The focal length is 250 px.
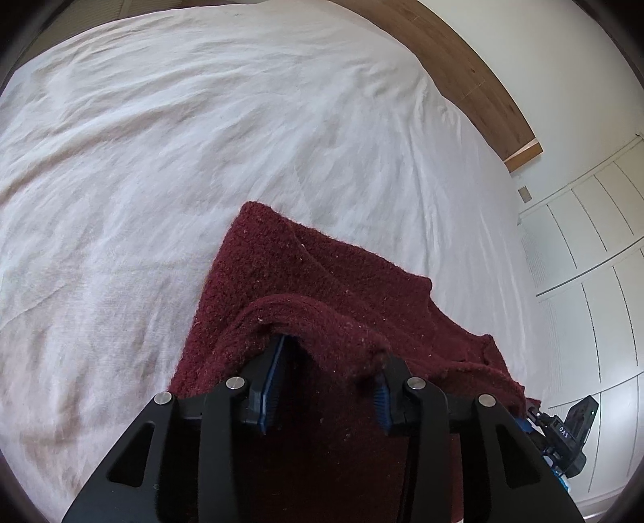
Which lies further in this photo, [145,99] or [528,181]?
[528,181]

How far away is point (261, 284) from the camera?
0.13 metres

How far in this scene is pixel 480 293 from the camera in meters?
0.39

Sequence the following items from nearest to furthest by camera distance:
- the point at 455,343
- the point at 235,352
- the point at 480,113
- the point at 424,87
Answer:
the point at 235,352 → the point at 455,343 → the point at 424,87 → the point at 480,113

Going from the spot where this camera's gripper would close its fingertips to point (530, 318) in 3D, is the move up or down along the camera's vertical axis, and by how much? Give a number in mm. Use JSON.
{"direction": "down", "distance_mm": 128}

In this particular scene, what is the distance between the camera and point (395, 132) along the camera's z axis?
0.42 metres

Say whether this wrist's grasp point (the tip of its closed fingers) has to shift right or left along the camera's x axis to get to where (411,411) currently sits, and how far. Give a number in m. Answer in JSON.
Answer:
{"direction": "right", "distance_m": 0.028}

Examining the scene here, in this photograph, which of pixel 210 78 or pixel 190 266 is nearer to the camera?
pixel 190 266

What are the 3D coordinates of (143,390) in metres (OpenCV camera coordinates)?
(-0.092, 0.060, 0.091)

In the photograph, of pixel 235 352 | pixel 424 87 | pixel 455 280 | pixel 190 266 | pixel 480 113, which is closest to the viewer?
pixel 235 352

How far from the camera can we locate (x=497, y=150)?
122.9 centimetres

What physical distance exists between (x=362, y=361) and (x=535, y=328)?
0.96 m

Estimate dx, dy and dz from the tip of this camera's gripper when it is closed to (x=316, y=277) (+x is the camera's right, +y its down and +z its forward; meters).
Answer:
(-0.004, -0.032, 0.018)

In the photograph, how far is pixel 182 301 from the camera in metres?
0.12

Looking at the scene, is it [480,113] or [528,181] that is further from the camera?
[528,181]

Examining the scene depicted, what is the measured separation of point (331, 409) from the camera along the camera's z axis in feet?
0.40

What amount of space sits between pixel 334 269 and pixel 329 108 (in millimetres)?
277

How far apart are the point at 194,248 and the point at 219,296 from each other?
0.04 metres

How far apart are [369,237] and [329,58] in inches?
20.40

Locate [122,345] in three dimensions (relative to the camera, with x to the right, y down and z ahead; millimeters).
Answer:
(-106, 38, 93)

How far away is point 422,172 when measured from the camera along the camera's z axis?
414 mm

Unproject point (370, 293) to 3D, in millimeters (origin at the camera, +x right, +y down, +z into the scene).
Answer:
(35, 17, 186)

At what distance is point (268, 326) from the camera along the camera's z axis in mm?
107

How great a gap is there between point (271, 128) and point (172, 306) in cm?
19.9

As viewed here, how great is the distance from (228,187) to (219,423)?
0.16 meters

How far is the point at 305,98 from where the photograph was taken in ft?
0.93

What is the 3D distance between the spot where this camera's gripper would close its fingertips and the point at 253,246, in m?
0.06
